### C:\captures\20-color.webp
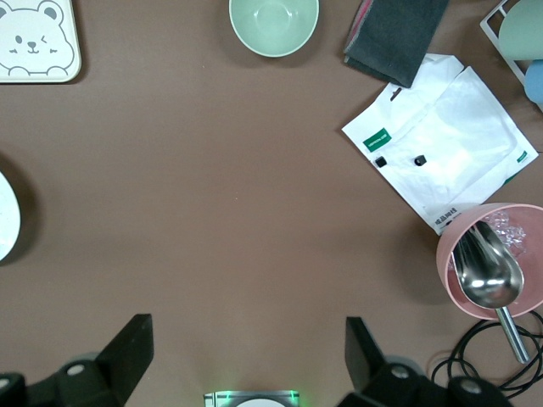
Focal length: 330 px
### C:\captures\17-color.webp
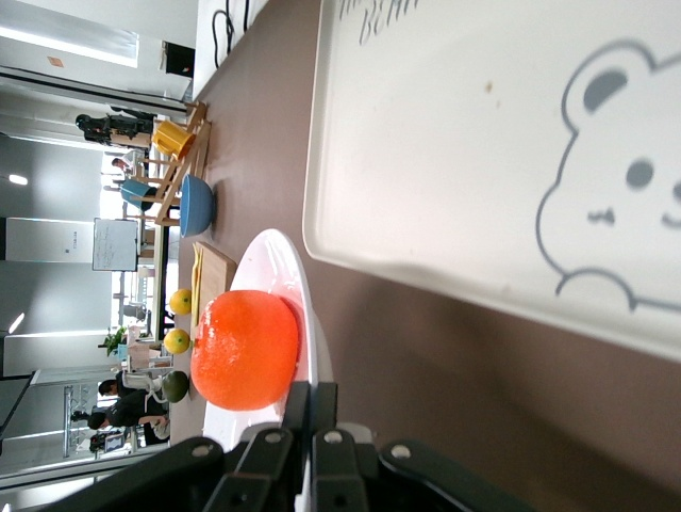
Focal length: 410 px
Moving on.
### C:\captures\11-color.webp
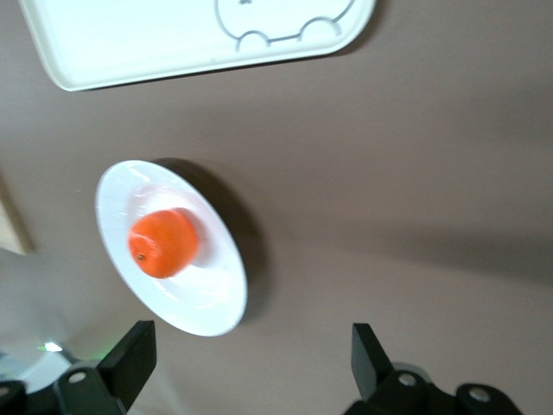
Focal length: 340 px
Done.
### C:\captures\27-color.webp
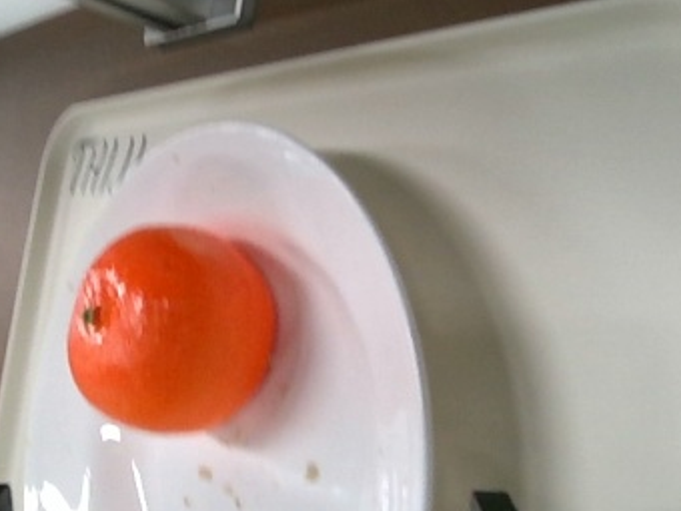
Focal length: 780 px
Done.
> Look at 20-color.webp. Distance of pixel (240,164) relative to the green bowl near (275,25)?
Approximately 8.5 in
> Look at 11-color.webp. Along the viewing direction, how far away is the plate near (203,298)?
Approximately 16.0 in
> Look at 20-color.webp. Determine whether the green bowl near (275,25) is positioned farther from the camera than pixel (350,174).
No
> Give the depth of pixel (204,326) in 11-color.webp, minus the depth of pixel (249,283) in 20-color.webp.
-8.1 in
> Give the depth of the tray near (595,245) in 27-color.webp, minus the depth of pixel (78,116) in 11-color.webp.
-8.2 in
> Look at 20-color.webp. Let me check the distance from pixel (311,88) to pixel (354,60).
Approximately 2.9 in
